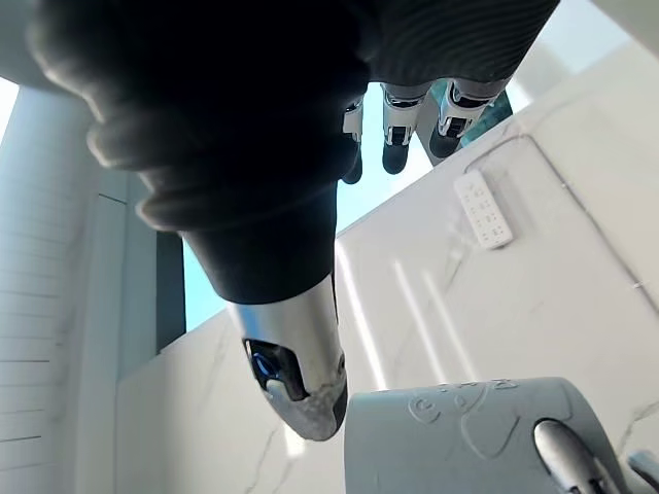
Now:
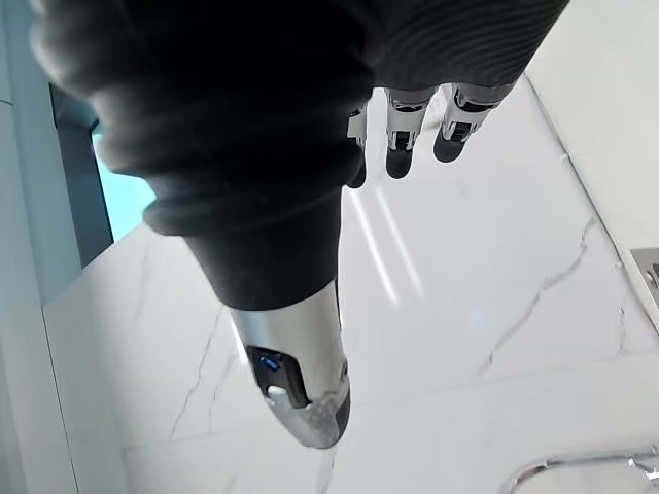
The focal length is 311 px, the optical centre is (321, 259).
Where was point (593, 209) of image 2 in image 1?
out of view
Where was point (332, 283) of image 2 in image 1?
on the gripper
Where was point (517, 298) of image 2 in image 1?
[615, 431]
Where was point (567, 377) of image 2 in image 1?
out of view
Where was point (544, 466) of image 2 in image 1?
out of view
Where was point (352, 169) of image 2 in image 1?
on the gripper
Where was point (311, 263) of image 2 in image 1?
on the gripper
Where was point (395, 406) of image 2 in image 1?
out of view
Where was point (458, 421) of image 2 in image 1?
out of view
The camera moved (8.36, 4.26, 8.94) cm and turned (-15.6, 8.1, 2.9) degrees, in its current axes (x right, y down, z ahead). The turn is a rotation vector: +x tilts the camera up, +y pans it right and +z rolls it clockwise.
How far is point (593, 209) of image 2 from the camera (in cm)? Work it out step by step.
Match in image 1: out of view, so can't triangulate
Estimated depth ≈ 54.4 cm
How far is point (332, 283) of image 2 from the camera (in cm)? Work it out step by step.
Match in image 1: it moves with the camera, so can't triangulate
Estimated depth ≈ 7.1 cm
